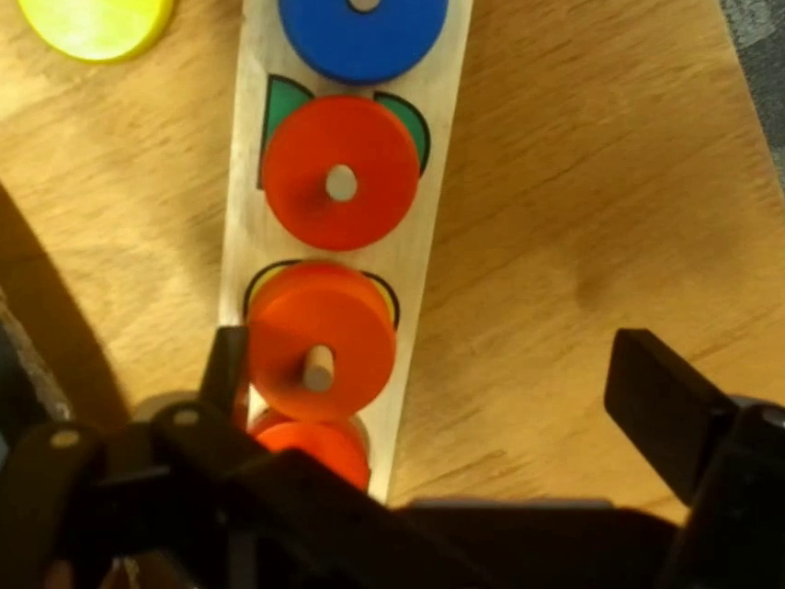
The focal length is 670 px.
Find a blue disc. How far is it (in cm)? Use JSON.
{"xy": [361, 45], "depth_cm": 15.1}
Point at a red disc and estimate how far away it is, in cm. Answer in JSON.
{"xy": [345, 137], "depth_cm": 15.6}
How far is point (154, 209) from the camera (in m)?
0.186
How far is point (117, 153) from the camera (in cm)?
18.1
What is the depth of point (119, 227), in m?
0.187
